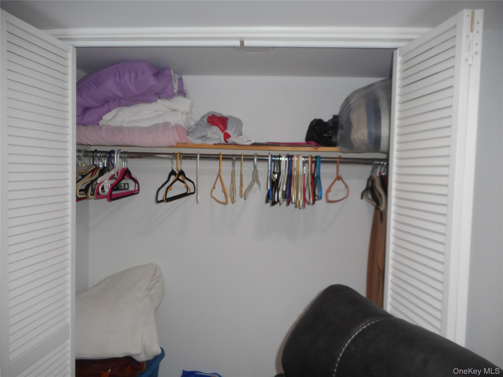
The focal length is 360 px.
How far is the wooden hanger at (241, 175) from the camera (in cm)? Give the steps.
Endpoints: (241, 154), (241, 198)
Actual size ≈ 21.0 cm
Size in the image = 198 - 154 = 44 px
Distance from the camera = focal length · actual size / size in the image = 360 · 21.0 / 44 = 171.8 cm
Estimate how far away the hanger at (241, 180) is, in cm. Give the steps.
Endpoints: (241, 154), (241, 198)
Actual size ≈ 20.9 cm
Size in the image = 198 - 154 = 44 px
Distance from the camera = focal length · actual size / size in the image = 360 · 20.9 / 44 = 171.0 cm
